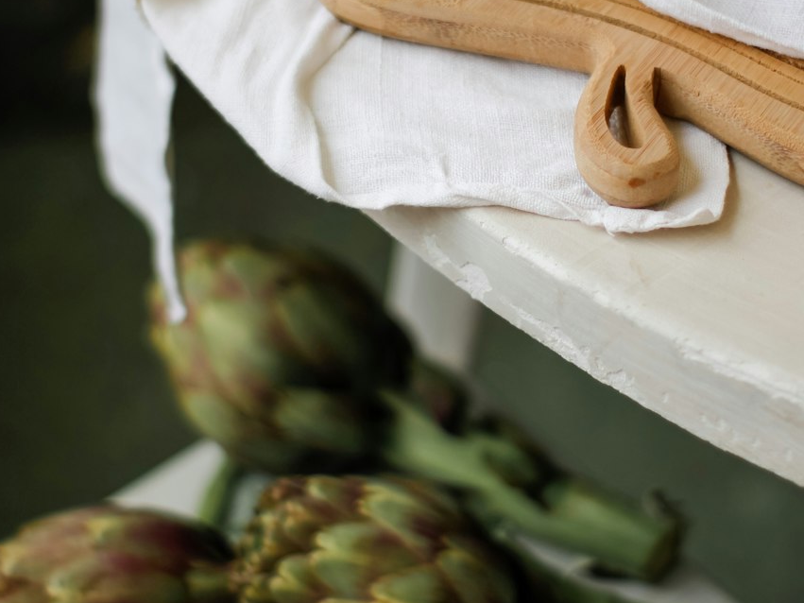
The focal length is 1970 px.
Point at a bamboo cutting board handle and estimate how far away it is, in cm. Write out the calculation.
Location: (636, 135)
Edge pixels: (625, 38), (634, 206)
Span in the image = √((634 − 625)² + (206 − 38)²) = 168 px
True span ≈ 5.1 cm
Depth = focal length × true span / span in the image = 1970 × 5.1 / 168 = 59.8 cm
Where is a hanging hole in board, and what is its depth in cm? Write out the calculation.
Location: (619, 110)
Edge pixels: (619, 64), (622, 146)
Span in the image = √((622 − 619)² + (146 − 64)²) = 82 px
True span ≈ 2.5 cm
Depth = focal length × true span / span in the image = 1970 × 2.5 / 82 = 60.1 cm
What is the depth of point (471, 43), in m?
0.630
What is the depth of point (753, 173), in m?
0.601
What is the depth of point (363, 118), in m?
0.624
